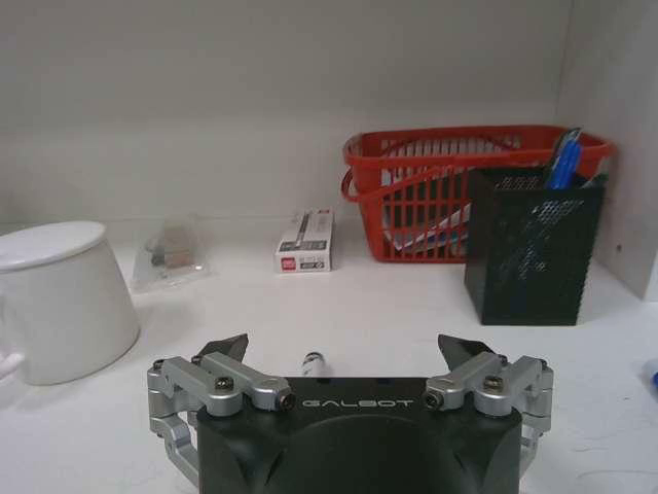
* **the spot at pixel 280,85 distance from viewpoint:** 20.6 inches.
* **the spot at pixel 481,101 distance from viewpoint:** 19.7 inches.
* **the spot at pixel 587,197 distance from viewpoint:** 10.6 inches.
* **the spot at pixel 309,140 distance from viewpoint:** 21.5 inches.
